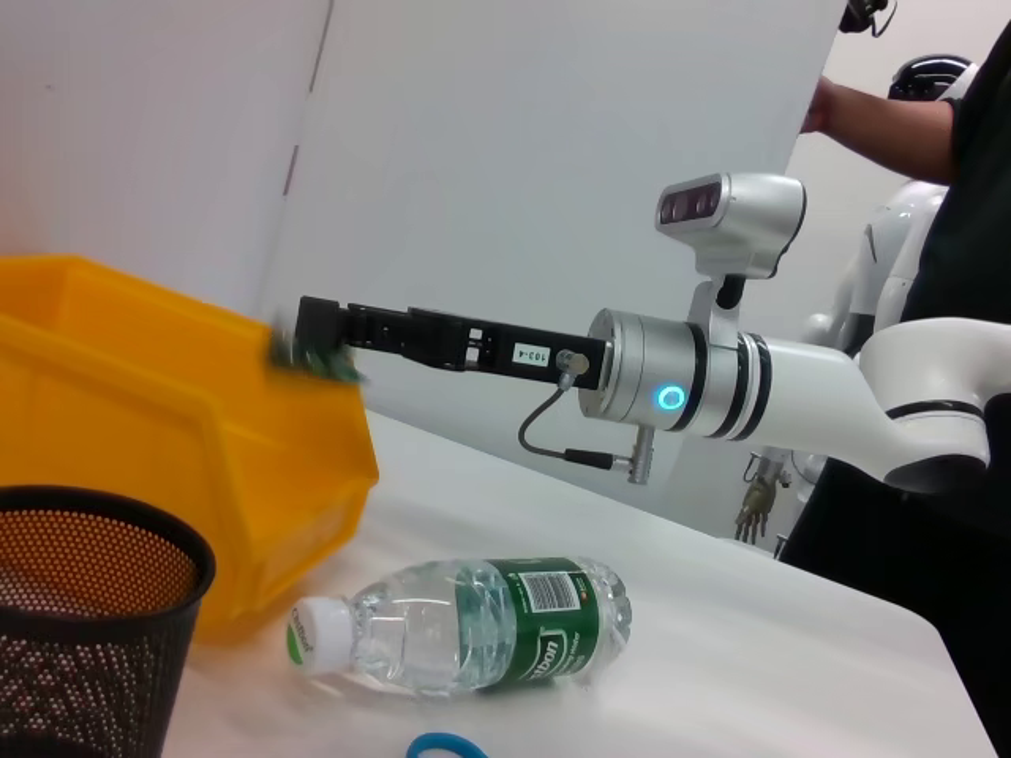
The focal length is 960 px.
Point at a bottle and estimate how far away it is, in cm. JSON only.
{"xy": [474, 624], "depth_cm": 44.0}
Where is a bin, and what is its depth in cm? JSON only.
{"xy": [176, 442], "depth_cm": 40.9}
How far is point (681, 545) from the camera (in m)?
0.75
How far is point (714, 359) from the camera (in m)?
0.51
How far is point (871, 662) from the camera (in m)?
0.65
